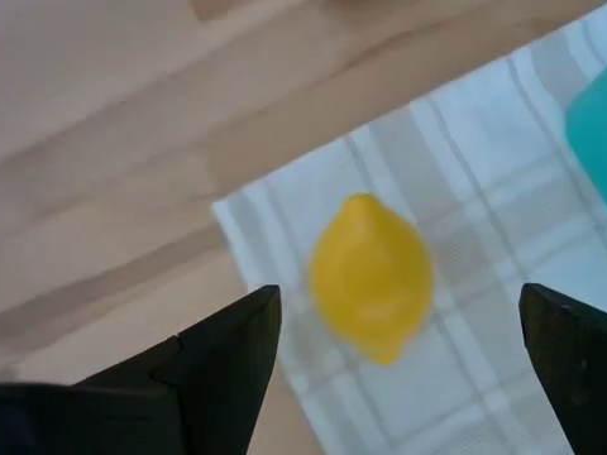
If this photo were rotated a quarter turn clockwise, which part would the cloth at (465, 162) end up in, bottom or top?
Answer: bottom
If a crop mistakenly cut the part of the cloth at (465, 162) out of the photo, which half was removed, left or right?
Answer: right
